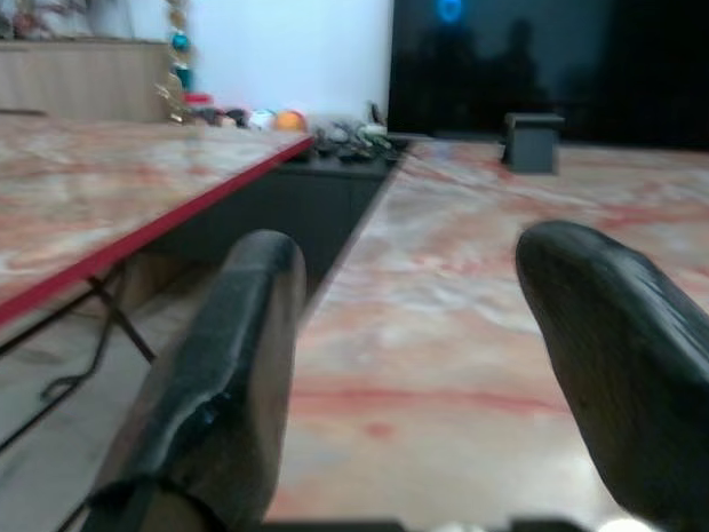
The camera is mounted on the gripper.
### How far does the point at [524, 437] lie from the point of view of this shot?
19.2 cm

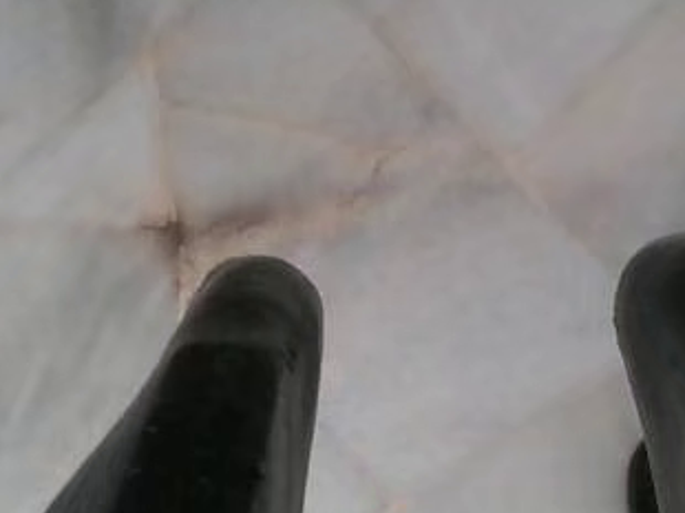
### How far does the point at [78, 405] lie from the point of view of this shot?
68.7 cm

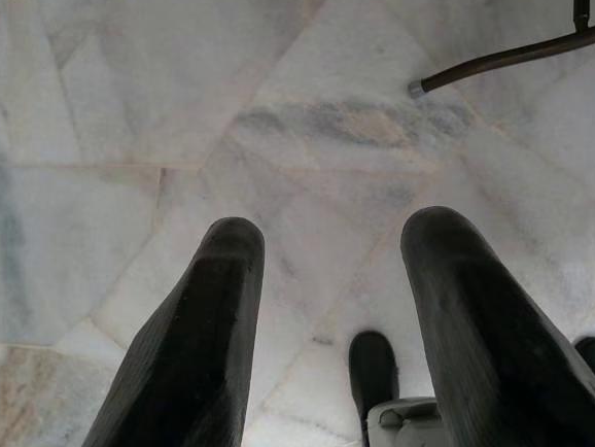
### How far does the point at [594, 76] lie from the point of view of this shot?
65.5 cm

